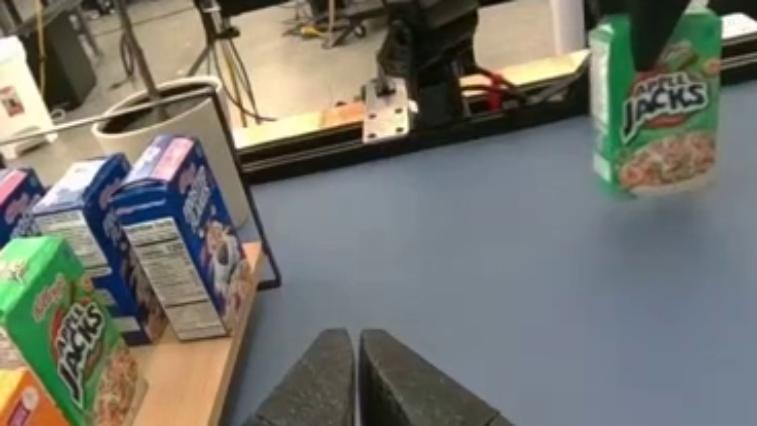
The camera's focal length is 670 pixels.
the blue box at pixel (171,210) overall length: 13.2 centimetres.
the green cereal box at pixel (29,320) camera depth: 34.0 centimetres.
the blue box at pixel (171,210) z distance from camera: 40.5 centimetres.
